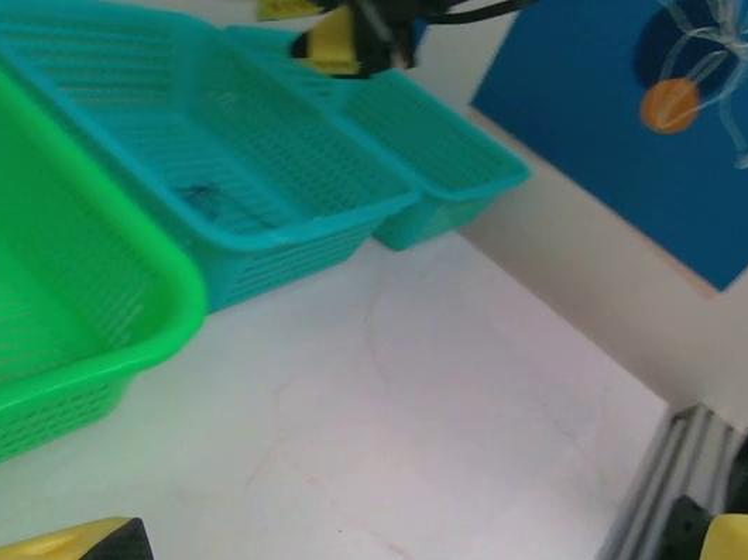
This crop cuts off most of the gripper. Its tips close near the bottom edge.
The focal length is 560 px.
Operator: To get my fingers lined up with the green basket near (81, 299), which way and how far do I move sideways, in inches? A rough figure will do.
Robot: Around 9 in left.
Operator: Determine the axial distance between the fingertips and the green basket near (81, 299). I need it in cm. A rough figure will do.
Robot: Still 27 cm.
